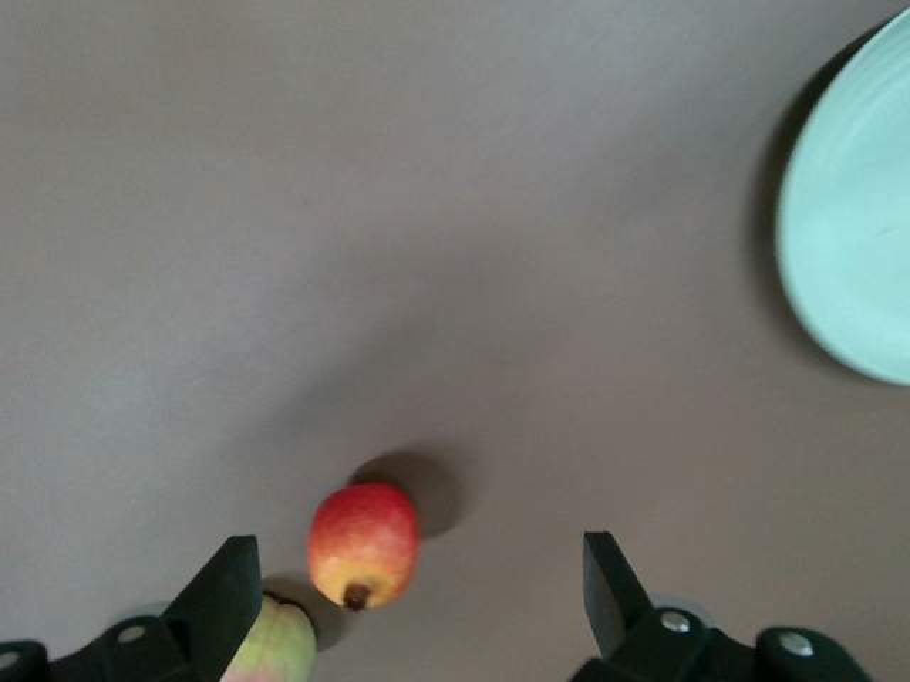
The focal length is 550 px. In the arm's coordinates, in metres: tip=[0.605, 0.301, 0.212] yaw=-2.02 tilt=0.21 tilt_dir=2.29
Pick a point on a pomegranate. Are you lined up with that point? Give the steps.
Pomegranate: pixel (366, 544)
Going straight down, the gripper lands at: (464, 336)
Gap right in the picture ≈ -0.063 m
Gap up in the picture ≈ -0.126 m
Picture right, in the arm's axes = (cos(yaw), sin(yaw)) = (cos(-2.02), sin(-2.02)) = (-0.434, -0.901)
Picture up, in the arm's axes = (-sin(yaw), cos(yaw)) = (0.901, -0.434)
Move = gap right * picture right + gap up * picture up = -0.063 * (-0.434, -0.901) + (-0.126) * (0.901, -0.434) = (-0.086, 0.111) m
Goal = tip + move = (0.605, 0.301) + (-0.086, 0.111) = (0.519, 0.412) m
Length of the move = sqrt((-0.086)^2 + 0.111^2) = 0.140 m
Lined up (within 0.02 m)? 0.140 >= 0.02, so no
